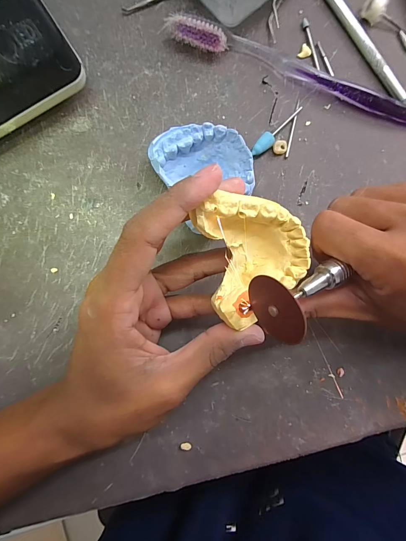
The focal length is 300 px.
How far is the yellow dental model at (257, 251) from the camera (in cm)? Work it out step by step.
Edge pixels: (240, 194), (240, 330)
Actual size ≈ 6.9 cm
Size in pixels = 330 - 194 = 136 px
Depth = focal length · actual size / size in pixels = 300 · 6.9 / 136 = 15.2 cm
